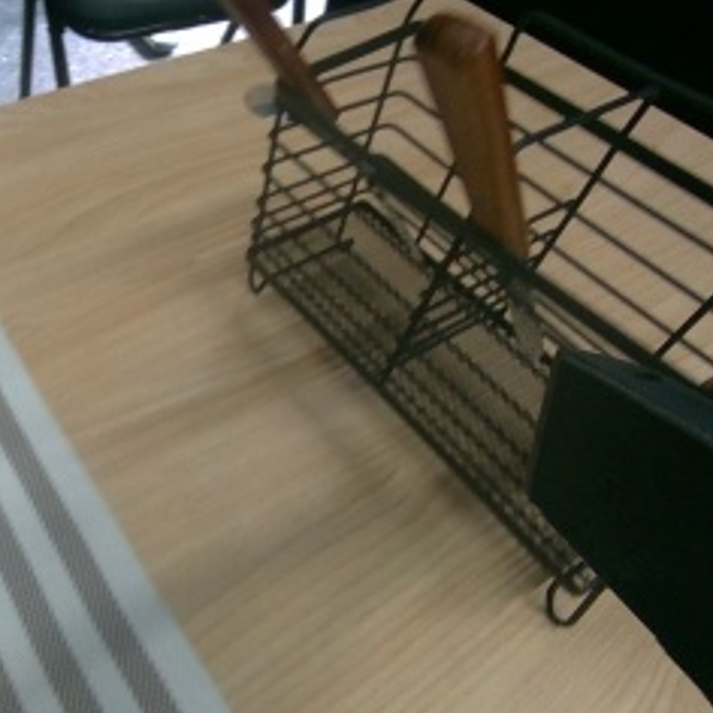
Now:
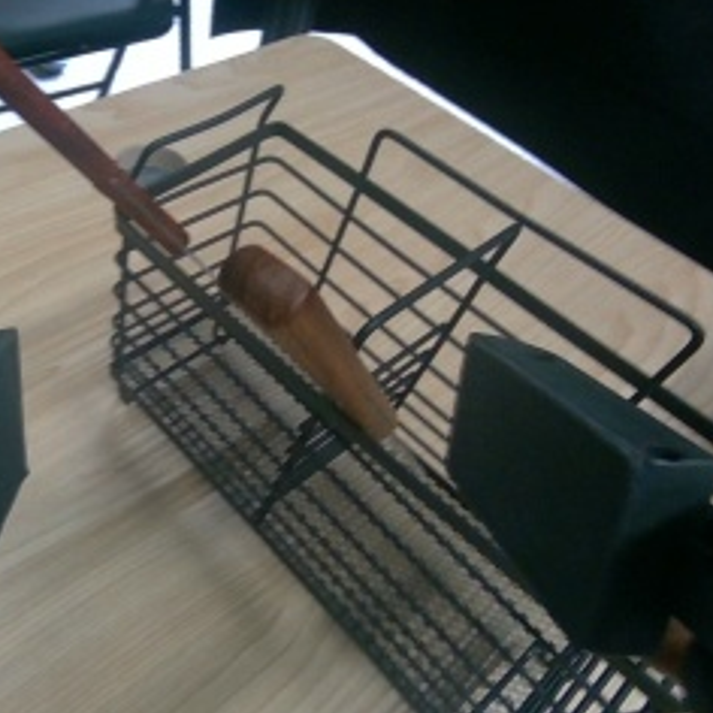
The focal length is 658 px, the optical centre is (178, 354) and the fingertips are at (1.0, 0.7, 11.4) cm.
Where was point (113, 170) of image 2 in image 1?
[282, 38]
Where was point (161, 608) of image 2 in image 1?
[286, 458]
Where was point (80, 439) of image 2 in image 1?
[213, 319]
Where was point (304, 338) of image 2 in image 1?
[479, 87]
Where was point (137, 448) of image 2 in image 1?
[265, 330]
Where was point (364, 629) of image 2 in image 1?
[481, 485]
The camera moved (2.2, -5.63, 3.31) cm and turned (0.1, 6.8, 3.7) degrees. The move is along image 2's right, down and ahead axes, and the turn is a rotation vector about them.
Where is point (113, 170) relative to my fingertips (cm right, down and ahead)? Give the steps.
Same point in image 1: (282, 38)
Lens distortion: small
Corrected for the turn = (282, 38) rotated by (-0.1, -6.8, -3.7) degrees = (183, 39)
Disparity in y = 39 - 170 = -131 px
Pixels from centre = 39 - 354 = -315 px
Depth = (focal length * move down - pixels from centre * move ahead) / disparity = (658 * (-5.63) - (-315) * 3.31) / (-131) = (-3704.54 - (-1042.65)) / (-131) = -2661.89 / (-131) = 20.3 cm
Right of the camera = (x - centre x) * depth / focal length = (113 - 178) * 20.3 / 658 = -2.0 cm
Down from the camera = (y - centre y) * depth / focal length = (170 - 354) * 20.3 / 658 = -5.7 cm
Offset = (right, down, depth) - fingertips = (-2.0, -5.7, 20.3) - (1.0, 0.7, 11.4) = (-3.0, -6.4, 8.9) cm
If I closed now, would that point be between the fingertips? no
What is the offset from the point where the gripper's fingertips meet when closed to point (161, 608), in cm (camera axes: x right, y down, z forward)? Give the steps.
Same point in image 1: (286, 458)
Lens distortion: small
Corrected for the turn = (286, 458) rotated by (-0.1, -6.8, -3.7) degrees = (213, 453)
Disparity in y = 453 - 608 = -155 px
Pixels from centre = 453 - 354 = 99 px
Depth = (focal length * move down - pixels from centre * move ahead) / disparity = (658 * (-5.63) - 99 * 3.31) / (-155) = (-3704.54 - 327.69) / (-155) = -4032.23 / (-155) = 26.0 cm
Right of the camera = (x - centre x) * depth / focal length = (161 - 178) * 26.0 / 658 = -0.7 cm
Down from the camera = (y - centre y) * depth / focal length = (608 - 354) * 26.0 / 658 = 10.0 cm
Offset = (right, down, depth) - fingertips = (-0.7, 10.0, 26.0) - (1.0, 0.7, 11.4) = (-1.7, 9.3, 14.6) cm
If I closed now, would that point be between the fingertips? no
